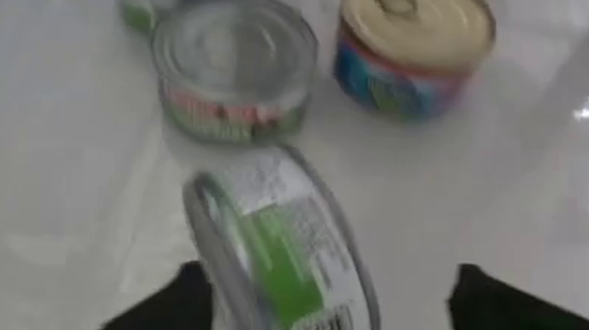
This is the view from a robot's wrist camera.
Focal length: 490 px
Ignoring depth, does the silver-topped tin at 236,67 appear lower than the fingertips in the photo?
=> no
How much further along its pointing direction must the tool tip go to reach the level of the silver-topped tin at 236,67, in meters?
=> 0.151
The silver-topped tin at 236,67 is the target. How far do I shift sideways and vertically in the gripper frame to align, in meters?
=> left 0.035, then up 0.039
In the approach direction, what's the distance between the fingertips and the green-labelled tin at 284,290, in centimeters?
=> 1.6
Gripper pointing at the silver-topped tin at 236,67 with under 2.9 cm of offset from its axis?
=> no
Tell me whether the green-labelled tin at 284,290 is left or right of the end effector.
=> left
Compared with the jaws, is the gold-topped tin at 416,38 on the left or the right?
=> right
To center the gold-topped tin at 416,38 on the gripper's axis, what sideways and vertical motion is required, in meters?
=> right 0.057, then up 0.053
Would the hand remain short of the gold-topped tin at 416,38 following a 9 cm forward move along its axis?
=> yes
